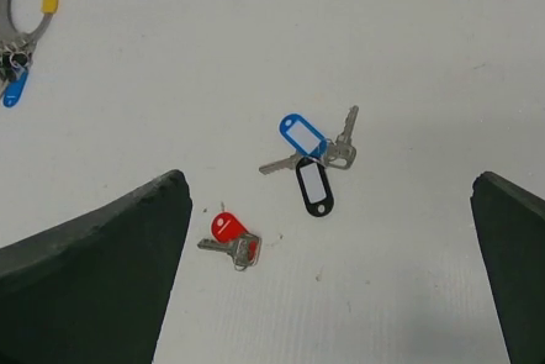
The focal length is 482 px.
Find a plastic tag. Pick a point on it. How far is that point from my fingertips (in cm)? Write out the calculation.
Where the fingertips would meet: pixel (331, 182), depth ≈ 14.9 cm
Plastic tag: pixel (226, 226), depth ≈ 37.5 cm
Ahead = object depth - fingertip depth = 37.5 - 14.9 = 22.6 cm
Right of the fingertips ≈ -8.4 cm
Down from the fingertips ≈ 6.1 cm
Total distance = √(ahead² + right² + down²) = √(22.6² + (-8.4)² + 6.1²) = 24.9 cm
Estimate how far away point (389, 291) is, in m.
0.321
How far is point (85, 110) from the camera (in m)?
0.473
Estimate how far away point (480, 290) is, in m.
0.304
